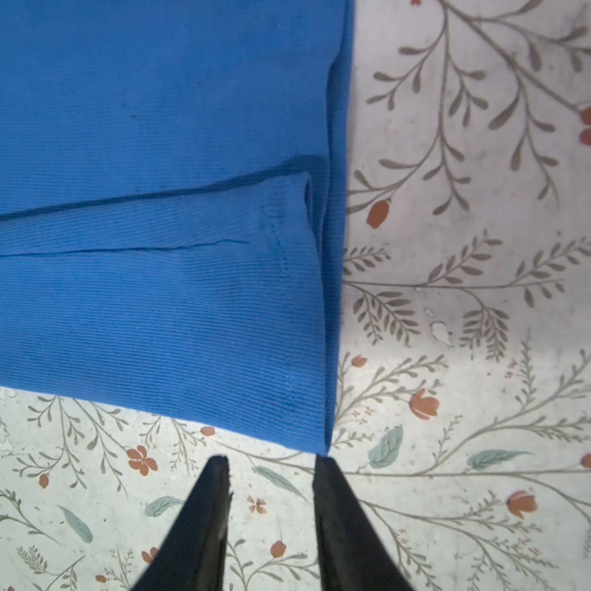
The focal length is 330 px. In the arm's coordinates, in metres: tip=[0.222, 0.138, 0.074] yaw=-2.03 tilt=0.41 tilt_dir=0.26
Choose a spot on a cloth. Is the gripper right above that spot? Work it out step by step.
Cloth: at (73, 171)
Where the gripper would land: (304, 385)
Gap right in the picture ≈ -0.109 m
Gap up in the picture ≈ 0.090 m
Picture right, in the arm's axes = (cos(yaw), sin(yaw)) = (cos(-2.03), sin(-2.03)) = (-0.443, -0.896)
Picture up, in the arm's axes = (-sin(yaw), cos(yaw)) = (0.896, -0.443)
Move = gap right × picture right + gap up × picture up = -0.109 × (-0.443, -0.896) + 0.090 × (0.896, -0.443) = (0.129, 0.058) m
Target = tip + move = (0.222, 0.138) + (0.129, 0.058) = (0.351, 0.196) m
Distance to move = √(0.129² + 0.058²) = 0.141 m
Lined up (within 0.02 m)? 0.141 ≥ 0.02, so no
